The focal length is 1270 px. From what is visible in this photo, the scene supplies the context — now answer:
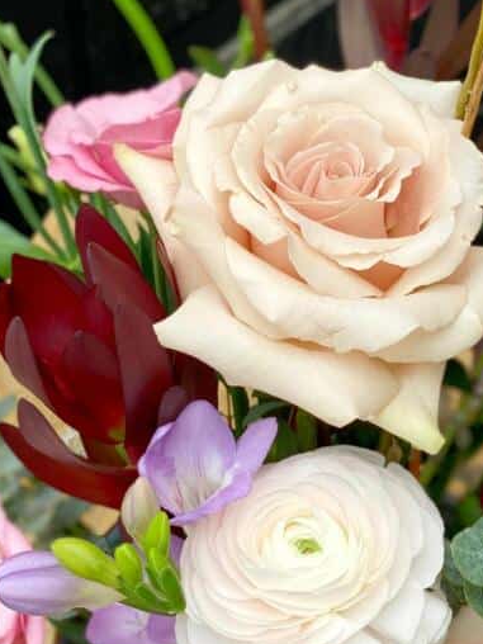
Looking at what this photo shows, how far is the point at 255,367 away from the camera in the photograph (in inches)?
11.4

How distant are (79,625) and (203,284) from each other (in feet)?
0.68

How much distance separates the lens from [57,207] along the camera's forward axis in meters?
0.44

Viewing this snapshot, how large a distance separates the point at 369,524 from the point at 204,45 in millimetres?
648

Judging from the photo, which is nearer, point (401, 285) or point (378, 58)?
point (401, 285)

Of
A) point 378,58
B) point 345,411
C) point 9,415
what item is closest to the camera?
point 345,411

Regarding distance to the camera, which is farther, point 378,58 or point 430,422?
point 378,58

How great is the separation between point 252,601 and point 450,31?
0.80ft

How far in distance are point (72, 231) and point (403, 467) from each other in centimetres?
19

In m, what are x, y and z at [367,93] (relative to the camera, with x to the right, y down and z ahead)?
(0.03, -0.06, 0.32)

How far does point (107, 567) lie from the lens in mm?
308

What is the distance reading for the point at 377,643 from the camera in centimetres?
30

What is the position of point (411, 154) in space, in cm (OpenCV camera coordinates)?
(4, -4, 31)

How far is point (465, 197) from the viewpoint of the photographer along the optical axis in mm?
303

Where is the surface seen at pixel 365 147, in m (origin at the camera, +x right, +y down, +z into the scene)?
(0.03, -0.04, 0.31)

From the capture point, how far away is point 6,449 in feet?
1.63

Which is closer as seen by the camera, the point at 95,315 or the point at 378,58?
the point at 95,315

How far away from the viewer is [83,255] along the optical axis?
312 mm

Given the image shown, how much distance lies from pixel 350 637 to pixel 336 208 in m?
0.10

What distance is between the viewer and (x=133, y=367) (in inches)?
12.3

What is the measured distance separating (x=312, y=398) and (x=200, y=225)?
0.16 feet

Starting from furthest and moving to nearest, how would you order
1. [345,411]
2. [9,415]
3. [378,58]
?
[9,415] → [378,58] → [345,411]

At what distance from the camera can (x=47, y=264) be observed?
316mm
